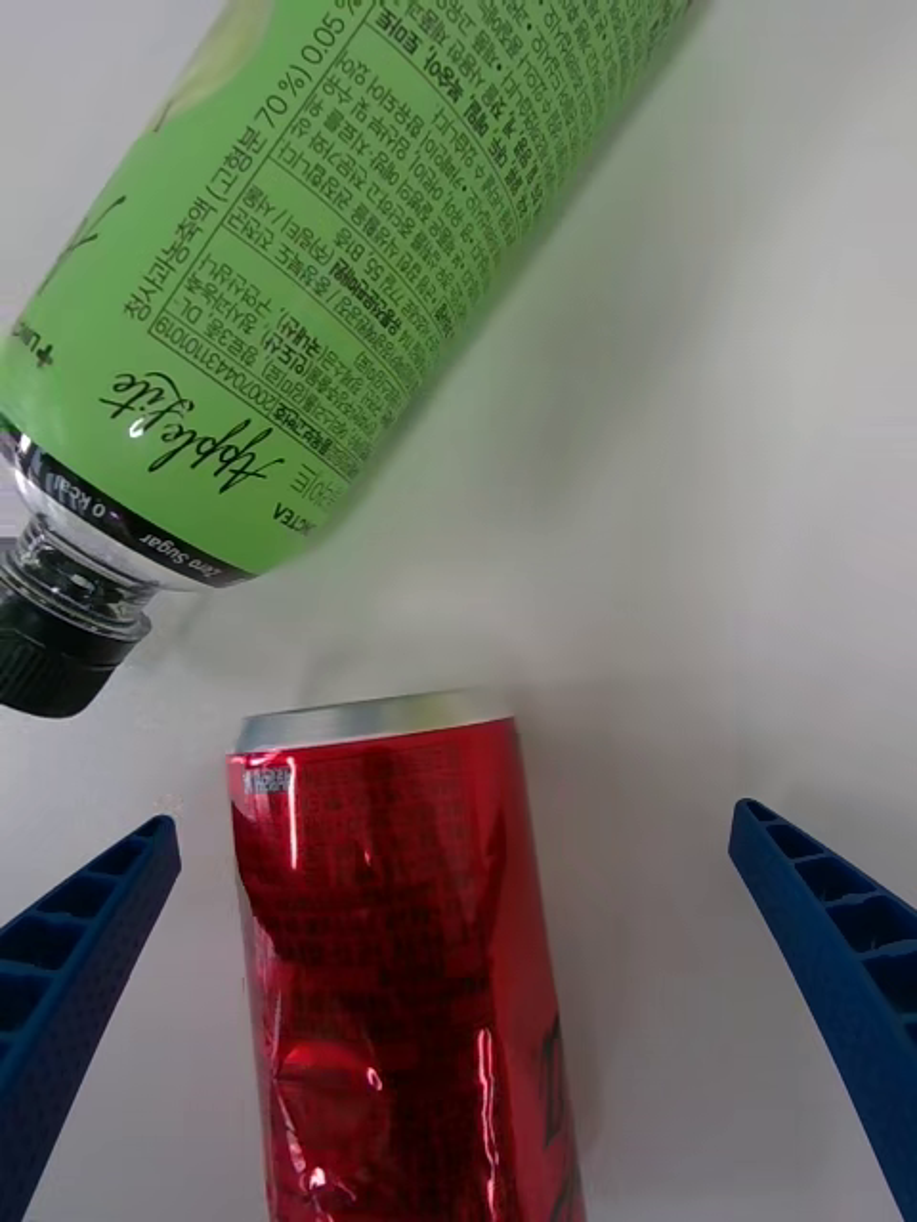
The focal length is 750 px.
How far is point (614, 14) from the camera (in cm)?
12.3
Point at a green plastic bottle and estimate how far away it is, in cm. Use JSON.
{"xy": [365, 251], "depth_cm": 11.7}
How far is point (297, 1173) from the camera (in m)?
0.11
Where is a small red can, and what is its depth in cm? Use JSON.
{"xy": [405, 965], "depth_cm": 10.9}
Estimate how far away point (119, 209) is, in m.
0.12
